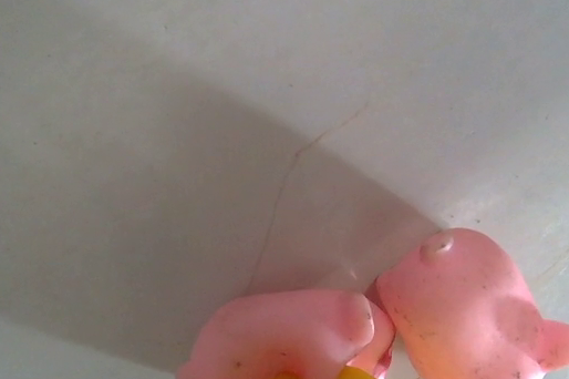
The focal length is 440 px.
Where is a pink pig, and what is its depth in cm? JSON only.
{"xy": [456, 297], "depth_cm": 8.6}
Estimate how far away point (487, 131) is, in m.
0.103
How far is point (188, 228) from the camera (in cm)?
9.5
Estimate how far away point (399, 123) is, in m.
0.098
